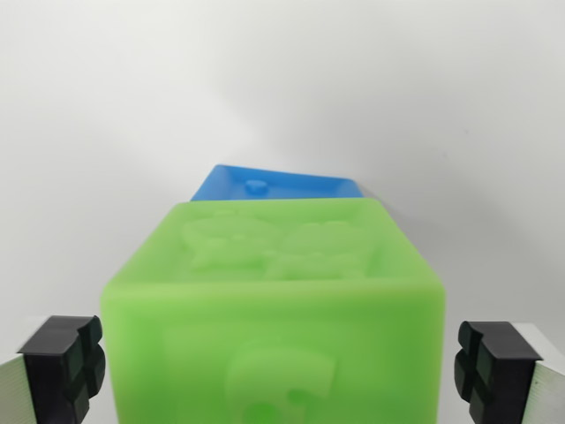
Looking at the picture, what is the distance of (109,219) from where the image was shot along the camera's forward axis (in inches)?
6.88

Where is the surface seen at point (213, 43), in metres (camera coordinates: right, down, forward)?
(-0.026, -0.059, 0.156)

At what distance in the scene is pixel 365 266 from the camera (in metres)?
0.082

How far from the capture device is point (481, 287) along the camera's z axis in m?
0.184

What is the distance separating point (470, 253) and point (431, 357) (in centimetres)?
11.4

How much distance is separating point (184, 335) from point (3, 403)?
0.129 feet

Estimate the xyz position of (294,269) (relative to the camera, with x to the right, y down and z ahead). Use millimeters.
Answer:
(1, 10, 77)

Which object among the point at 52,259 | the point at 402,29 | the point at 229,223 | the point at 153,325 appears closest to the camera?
the point at 153,325

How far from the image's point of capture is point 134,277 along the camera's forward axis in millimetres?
75

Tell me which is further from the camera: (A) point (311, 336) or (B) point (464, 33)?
(B) point (464, 33)

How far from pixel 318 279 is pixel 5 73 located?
0.147m

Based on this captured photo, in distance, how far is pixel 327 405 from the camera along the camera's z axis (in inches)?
3.11

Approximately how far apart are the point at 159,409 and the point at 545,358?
7.4 centimetres

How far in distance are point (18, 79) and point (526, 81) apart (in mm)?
180

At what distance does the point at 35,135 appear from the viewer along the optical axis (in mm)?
165

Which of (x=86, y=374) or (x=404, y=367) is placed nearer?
(x=404, y=367)

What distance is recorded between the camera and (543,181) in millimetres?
171

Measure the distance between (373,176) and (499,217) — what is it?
52 millimetres

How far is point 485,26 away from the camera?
0.509ft

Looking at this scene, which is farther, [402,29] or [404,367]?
[402,29]

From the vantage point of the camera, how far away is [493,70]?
159 mm

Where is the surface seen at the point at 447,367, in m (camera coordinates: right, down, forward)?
(0.068, 0.066, 0.195)

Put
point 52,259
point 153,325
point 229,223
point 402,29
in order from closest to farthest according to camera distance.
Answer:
1. point 153,325
2. point 229,223
3. point 402,29
4. point 52,259
